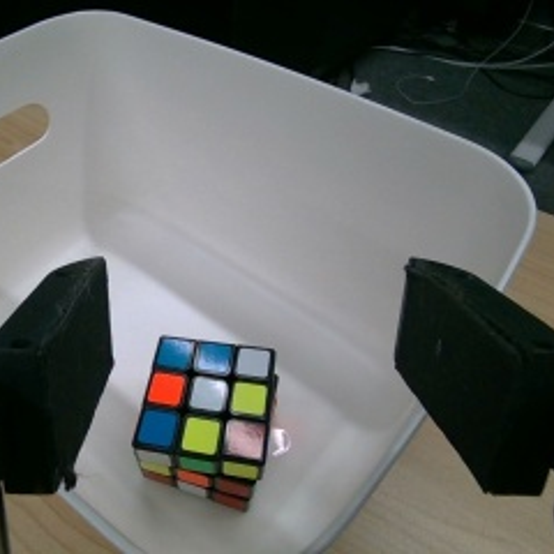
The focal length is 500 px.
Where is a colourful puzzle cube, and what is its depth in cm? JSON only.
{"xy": [208, 398], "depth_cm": 22.0}
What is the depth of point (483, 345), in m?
0.075
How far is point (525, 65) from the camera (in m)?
1.648
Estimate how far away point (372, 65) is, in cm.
173.5
